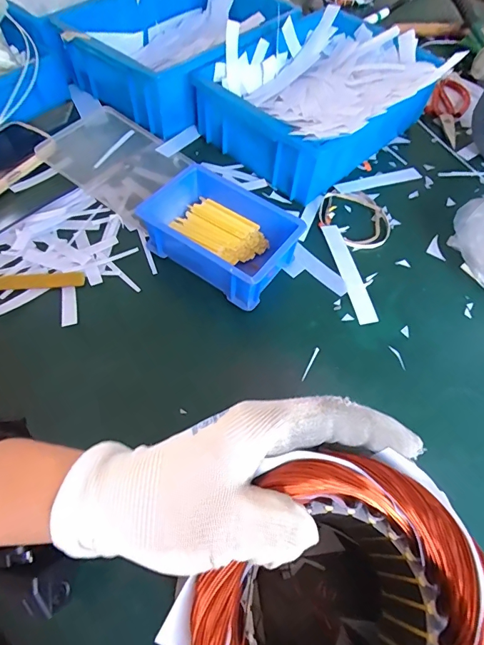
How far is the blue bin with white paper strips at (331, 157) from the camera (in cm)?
51.4
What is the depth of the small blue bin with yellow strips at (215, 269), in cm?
41.5
